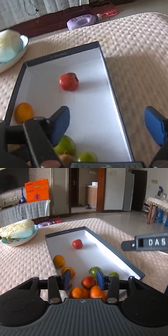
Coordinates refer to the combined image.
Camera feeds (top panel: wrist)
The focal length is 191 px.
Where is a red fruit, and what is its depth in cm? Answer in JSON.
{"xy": [69, 81], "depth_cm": 33.1}
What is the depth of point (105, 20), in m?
1.87
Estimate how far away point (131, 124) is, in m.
0.26
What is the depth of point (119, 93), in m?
0.32
